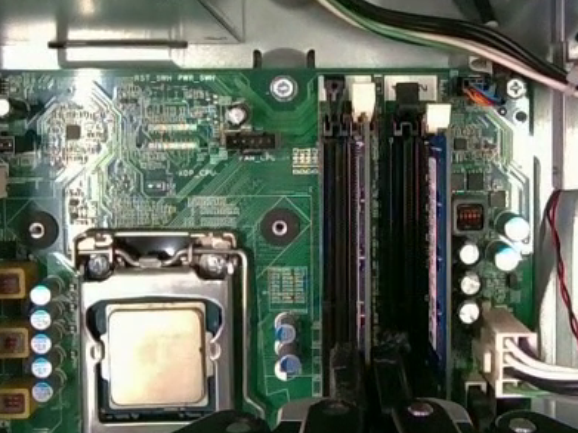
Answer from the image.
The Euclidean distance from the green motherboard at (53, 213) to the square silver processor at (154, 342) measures 5.0cm.
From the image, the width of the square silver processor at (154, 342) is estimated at 3.0cm.
